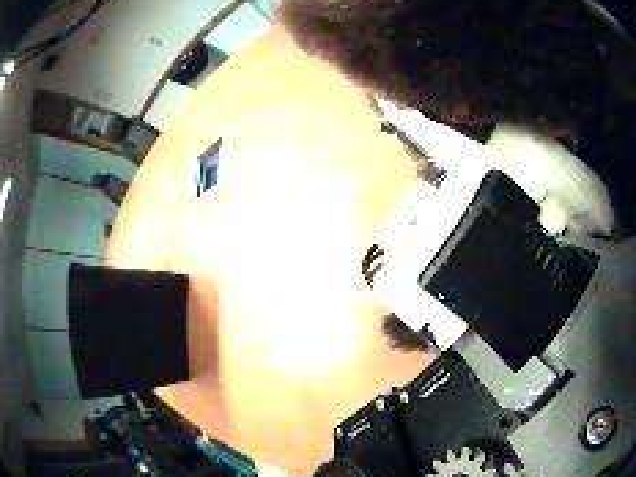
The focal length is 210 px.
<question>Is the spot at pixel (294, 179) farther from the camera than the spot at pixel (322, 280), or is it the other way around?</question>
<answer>spot at pixel (294, 179)</answer>
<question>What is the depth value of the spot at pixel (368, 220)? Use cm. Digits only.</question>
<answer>24.6</answer>
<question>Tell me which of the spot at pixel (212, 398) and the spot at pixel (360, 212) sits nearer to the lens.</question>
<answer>spot at pixel (360, 212)</answer>
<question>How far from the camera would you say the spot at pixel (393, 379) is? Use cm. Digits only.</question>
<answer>18.9</answer>
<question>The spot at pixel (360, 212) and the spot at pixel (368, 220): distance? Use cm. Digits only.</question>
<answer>1.6</answer>
